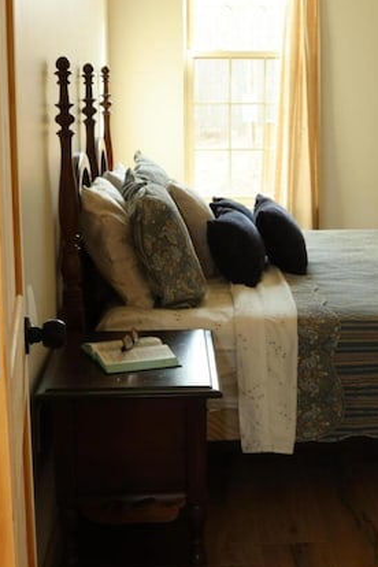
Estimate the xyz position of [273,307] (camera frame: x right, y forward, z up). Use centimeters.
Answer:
(30, 357, -8)

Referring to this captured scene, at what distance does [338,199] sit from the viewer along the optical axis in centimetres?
649

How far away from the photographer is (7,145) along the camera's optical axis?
159 cm

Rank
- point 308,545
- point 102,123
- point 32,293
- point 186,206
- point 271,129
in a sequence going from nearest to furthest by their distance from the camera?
point 32,293 < point 308,545 < point 186,206 < point 102,123 < point 271,129

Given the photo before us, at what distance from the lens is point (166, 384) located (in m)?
2.76

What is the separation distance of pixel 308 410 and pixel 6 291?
2179 millimetres

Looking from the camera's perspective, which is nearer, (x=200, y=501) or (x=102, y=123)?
(x=200, y=501)

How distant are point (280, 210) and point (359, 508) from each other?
1.39m

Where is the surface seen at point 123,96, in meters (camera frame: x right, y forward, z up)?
(-0.40, 6.37, 1.17)

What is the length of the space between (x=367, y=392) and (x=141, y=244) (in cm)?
93

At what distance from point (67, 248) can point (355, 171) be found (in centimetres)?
349

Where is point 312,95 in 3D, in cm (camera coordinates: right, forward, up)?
(77, 630, 118)

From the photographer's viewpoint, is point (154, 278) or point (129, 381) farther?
point (154, 278)

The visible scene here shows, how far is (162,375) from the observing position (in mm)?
2840

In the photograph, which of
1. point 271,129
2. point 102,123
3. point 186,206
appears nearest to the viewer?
point 186,206

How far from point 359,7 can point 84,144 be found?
2583 millimetres

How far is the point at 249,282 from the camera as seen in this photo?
3.86 meters

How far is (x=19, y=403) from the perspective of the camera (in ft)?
5.31

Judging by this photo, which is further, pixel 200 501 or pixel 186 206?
pixel 186 206

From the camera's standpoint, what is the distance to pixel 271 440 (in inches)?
136

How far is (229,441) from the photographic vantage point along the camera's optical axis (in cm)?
354

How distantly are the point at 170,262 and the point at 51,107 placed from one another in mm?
657

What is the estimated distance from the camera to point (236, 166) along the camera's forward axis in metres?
6.56
